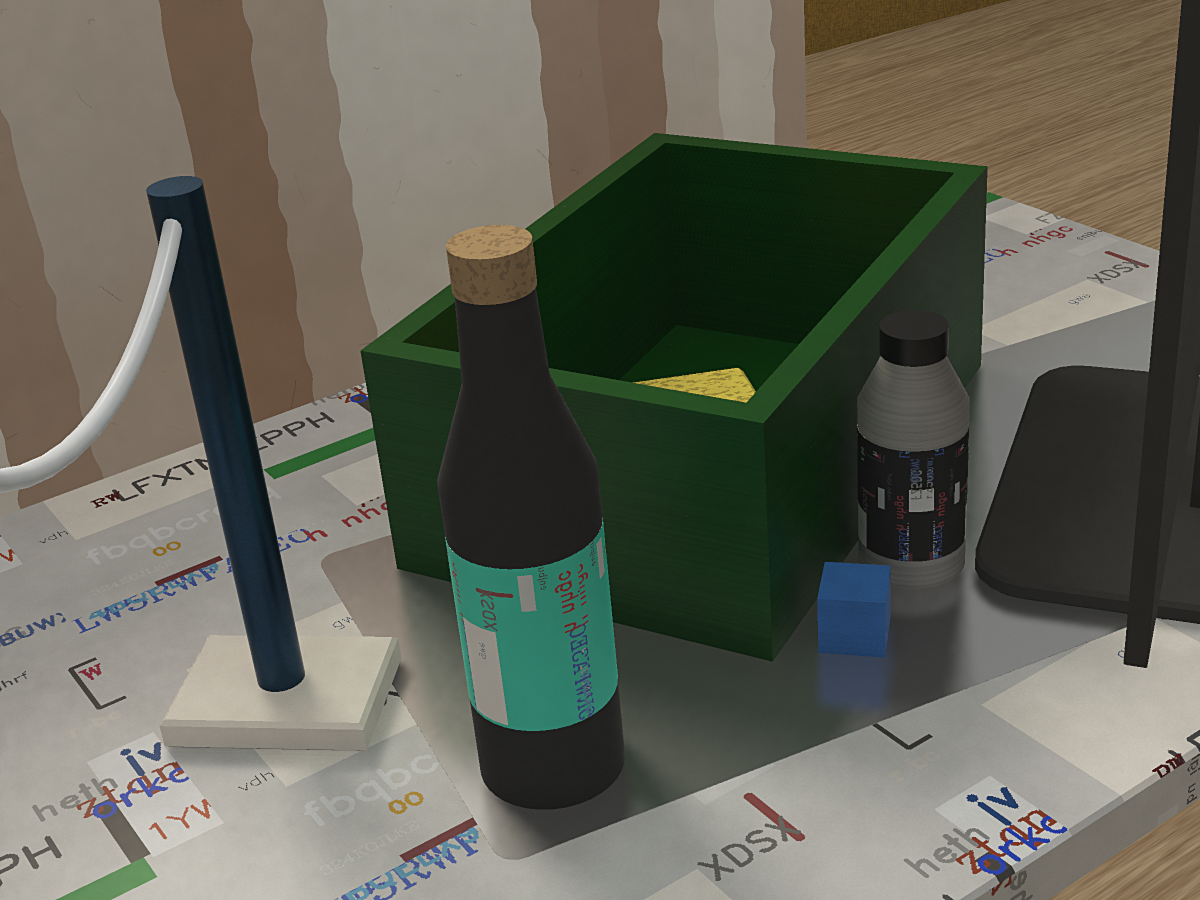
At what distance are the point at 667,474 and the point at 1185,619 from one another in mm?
237

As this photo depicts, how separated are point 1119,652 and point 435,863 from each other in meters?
0.306

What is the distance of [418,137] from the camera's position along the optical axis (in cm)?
115.5

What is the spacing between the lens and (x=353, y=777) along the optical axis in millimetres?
704

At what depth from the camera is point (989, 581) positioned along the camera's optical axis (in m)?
0.779

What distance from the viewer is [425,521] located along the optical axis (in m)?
0.812

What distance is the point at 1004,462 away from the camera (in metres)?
0.878

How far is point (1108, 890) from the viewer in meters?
1.748

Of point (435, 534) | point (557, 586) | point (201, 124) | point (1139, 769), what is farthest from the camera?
point (201, 124)

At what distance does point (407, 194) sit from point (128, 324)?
0.210m

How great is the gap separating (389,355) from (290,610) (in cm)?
12.6

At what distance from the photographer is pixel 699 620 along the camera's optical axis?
0.757 metres

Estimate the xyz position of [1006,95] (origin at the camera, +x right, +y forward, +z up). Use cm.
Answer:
(92.7, 388.7, 80.9)

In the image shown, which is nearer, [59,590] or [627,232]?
[59,590]

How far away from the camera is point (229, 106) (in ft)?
3.505

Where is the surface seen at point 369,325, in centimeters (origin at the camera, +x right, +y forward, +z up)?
(-16.1, 118.8, 8.7)

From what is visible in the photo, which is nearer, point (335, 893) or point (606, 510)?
point (335, 893)
